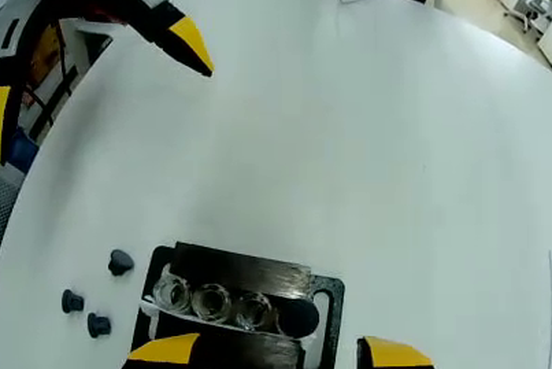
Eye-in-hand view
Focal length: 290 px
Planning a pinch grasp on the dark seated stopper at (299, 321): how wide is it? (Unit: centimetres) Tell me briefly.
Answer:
The real width of the dark seated stopper at (299, 321) is roughly 1.9cm.
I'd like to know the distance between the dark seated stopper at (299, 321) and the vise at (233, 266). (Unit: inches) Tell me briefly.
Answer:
The distance of the dark seated stopper at (299, 321) from the vise at (233, 266) is about 1.9in.
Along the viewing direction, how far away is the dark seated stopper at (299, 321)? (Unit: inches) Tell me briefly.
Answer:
The estimated depth of the dark seated stopper at (299, 321) from the camera is 5.0in.
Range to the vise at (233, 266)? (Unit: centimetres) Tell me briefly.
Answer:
The vise at (233, 266) sits 15.7cm from the camera.
